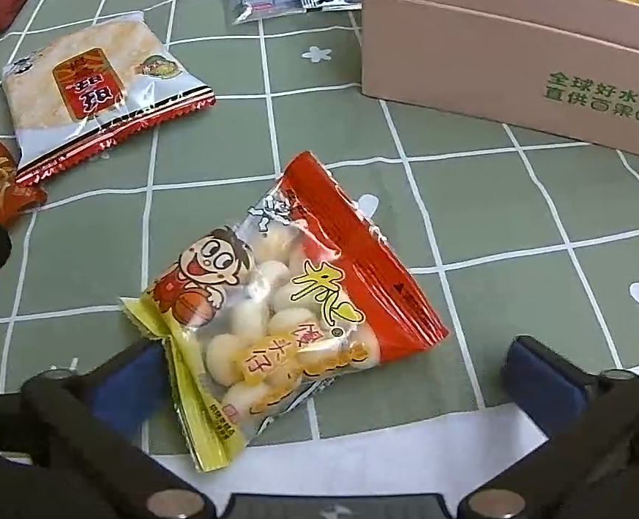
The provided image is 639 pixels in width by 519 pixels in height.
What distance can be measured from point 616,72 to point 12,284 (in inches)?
9.38

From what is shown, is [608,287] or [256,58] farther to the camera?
[256,58]

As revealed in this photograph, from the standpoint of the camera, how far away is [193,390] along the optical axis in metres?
0.138

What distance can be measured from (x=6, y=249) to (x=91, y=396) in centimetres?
11.5

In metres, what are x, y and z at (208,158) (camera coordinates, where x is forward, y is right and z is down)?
(0.206, -0.043, -0.039)

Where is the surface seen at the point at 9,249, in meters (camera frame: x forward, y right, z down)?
(0.179, -0.115, -0.002)

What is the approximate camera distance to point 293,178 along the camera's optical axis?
0.170 meters

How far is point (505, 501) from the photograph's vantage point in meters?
0.059

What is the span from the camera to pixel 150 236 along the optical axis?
7.26 inches

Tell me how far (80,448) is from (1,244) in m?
0.138

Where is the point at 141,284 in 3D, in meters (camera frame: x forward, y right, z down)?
(0.173, -0.058, 0.009)

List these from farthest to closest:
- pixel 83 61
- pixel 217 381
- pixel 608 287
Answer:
pixel 83 61
pixel 608 287
pixel 217 381

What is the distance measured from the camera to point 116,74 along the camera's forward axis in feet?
0.702

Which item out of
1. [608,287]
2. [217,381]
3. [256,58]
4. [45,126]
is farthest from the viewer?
[256,58]

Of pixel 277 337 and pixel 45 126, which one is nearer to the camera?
pixel 277 337

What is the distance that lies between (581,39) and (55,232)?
0.208m

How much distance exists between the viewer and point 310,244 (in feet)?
0.520

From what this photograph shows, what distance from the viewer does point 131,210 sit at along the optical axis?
0.192m

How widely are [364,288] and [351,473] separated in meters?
0.051

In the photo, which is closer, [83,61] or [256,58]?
[83,61]

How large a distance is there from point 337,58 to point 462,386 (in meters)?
0.164

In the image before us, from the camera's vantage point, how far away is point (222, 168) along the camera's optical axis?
203mm

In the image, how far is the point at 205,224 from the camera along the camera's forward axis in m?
0.187
